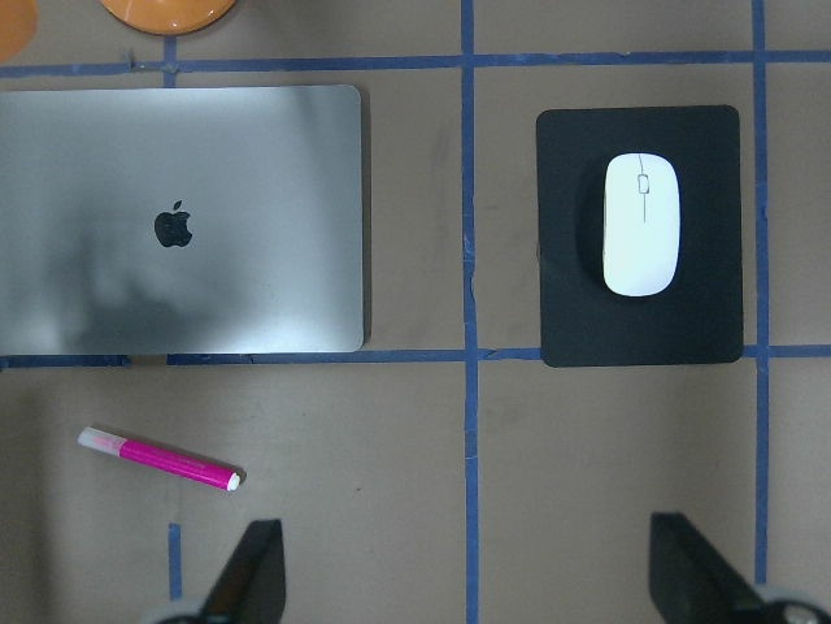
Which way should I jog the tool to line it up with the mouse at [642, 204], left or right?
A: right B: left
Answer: A
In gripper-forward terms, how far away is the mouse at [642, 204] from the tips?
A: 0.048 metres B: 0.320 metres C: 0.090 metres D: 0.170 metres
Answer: B
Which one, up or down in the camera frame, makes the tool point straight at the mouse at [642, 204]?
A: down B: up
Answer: B
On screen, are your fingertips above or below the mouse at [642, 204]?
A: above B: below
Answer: B
